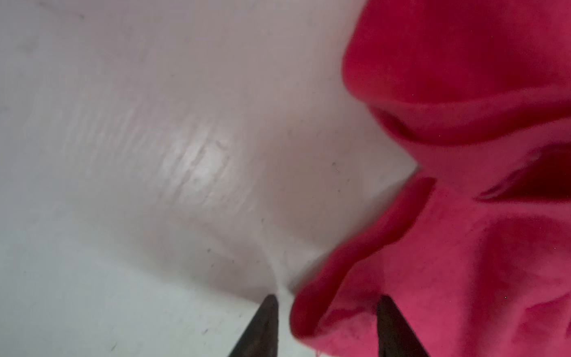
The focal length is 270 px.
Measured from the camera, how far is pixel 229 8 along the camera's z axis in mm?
69

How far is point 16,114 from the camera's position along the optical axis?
83 mm

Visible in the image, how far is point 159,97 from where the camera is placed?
0.08m

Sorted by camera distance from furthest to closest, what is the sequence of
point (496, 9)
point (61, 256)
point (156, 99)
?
1. point (61, 256)
2. point (156, 99)
3. point (496, 9)

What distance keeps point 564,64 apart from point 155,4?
0.341 ft

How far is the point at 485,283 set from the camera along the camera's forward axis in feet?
0.30

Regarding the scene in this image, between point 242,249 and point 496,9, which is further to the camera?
point 242,249

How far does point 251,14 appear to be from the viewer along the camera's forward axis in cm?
7.0

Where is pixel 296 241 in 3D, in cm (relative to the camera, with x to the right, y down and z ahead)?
(0.5, 2.0, 9.6)

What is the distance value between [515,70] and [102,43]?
106mm

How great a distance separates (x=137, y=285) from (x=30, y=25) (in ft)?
0.25

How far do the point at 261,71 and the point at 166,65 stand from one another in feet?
0.08

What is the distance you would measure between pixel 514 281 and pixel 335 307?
6.2 centimetres

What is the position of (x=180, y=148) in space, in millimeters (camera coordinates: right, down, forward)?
(-30, -9, 85)

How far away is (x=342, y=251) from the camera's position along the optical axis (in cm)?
9.5

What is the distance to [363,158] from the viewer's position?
0.273ft

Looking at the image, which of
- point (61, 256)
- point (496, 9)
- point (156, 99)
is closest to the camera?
point (496, 9)

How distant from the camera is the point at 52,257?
0.10 metres

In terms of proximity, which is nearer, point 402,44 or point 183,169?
point 402,44

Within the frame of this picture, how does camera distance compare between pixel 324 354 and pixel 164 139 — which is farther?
pixel 324 354

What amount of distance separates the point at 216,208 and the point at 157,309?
0.147 feet

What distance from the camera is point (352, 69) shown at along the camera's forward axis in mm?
70

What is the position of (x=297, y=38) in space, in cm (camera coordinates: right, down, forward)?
(0.4, -3.5, 7.1)
